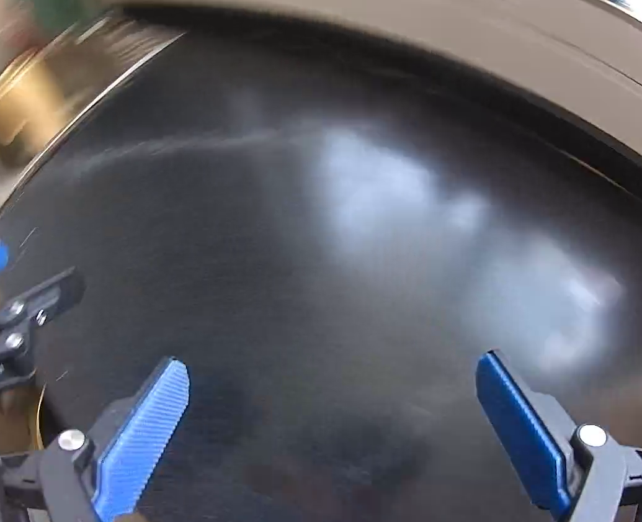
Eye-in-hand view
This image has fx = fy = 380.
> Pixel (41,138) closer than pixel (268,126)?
no
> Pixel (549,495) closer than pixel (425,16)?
yes
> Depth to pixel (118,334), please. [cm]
It's 31 cm away.
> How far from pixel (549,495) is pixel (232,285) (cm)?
Close to 29 cm.
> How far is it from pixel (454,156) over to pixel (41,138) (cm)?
Around 60 cm, point to point.
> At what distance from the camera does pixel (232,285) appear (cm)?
Close to 32 cm.
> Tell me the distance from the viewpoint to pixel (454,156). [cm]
Roughly 35 cm.
